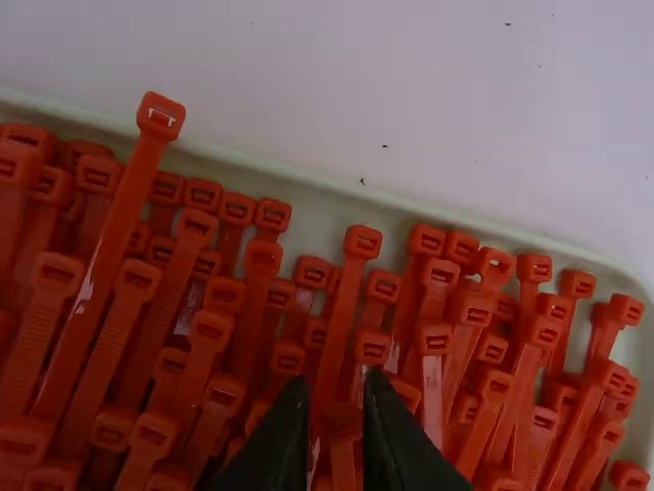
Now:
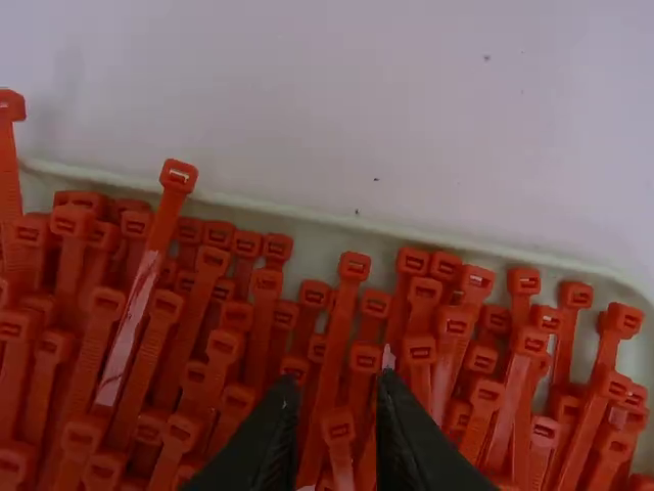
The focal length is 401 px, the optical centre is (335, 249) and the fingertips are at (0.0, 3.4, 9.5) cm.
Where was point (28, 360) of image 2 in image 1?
out of view
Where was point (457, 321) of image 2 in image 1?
[478, 309]
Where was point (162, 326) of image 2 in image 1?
[133, 305]
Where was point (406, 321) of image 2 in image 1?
[418, 307]
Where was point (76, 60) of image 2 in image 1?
out of view
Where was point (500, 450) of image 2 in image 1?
[502, 444]
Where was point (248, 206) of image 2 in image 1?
[243, 163]
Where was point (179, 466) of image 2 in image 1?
[150, 477]
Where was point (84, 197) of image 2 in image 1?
[25, 133]
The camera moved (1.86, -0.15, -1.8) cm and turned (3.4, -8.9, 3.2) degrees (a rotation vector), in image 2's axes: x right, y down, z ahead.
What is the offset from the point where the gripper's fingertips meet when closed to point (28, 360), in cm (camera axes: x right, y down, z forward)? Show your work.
In image 1: out of view, so can't triangulate
Depth by eye ≈ 11.0 cm
Right of the camera ≈ -8.6 cm
Down from the camera ≈ 3.1 cm
Offset = (right, down, depth) - fingertips = (-8.6, 3.1, 11.0) - (0.0, 3.4, 9.5) = (-8.6, -0.3, 1.5) cm
Would the fingertips close on that exact spot? no
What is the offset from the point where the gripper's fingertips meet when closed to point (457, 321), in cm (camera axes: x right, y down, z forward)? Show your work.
In image 1: (478, 309)
Lens distortion: small
Without the rotation = (478, 309) rotated by (-3.4, 8.9, -3.2) degrees = (559, 328)
Shift in x = 559 - 457 = 102 px
Pixels from centre = 559 - 335 = 224 px
Depth = (focal length × move right - pixels from centre × move ahead) / shift = (401 × 1.86 - 224 × (-1.8)) / 102 = (745.86 - (-403.2)) / 102 = 1149.06 / 102 = 11.3 cm
Right of the camera = (x - centre x) × depth / focal length = (457 - 335) × 11.3 / 401 = 3.4 cm
Down from the camera = (y - centre y) × depth / focal length = (321 - 249) × 11.3 / 401 = 2.0 cm
Offset = (right, down, depth) - fingertips = (3.4, 2.0, 11.3) - (0.0, 3.4, 9.5) = (3.4, -1.4, 1.8) cm
Would the fingertips close on that exact spot? no
